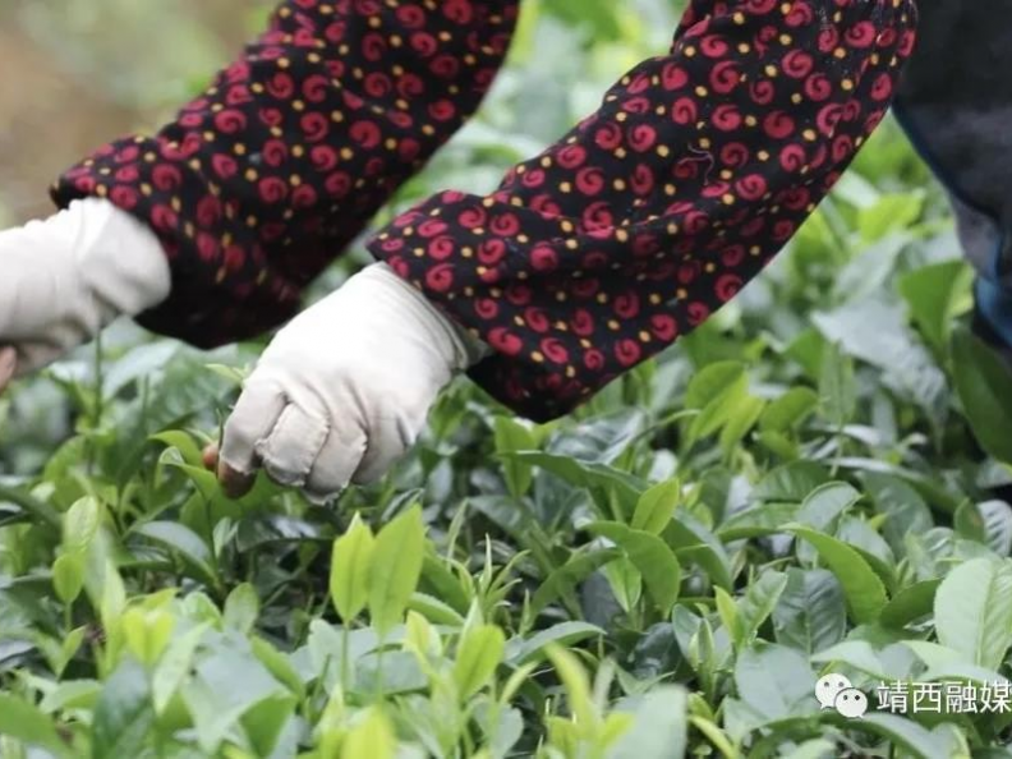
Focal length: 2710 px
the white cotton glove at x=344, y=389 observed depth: 1.30 m
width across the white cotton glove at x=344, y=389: 0.08 m
